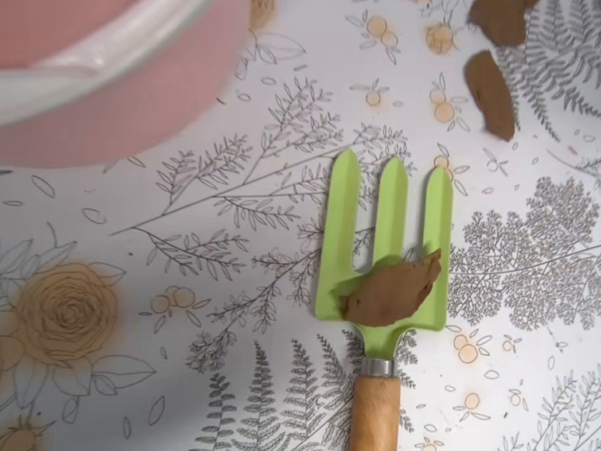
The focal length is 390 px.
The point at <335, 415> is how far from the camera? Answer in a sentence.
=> The camera is 0.194 m from the point at <335, 415>.
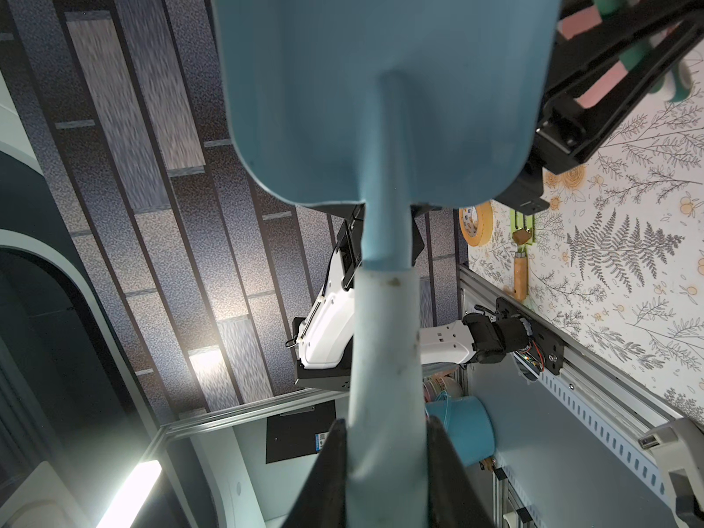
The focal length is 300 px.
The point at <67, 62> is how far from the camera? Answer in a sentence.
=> The camera is 0.652 m from the point at <67, 62>.
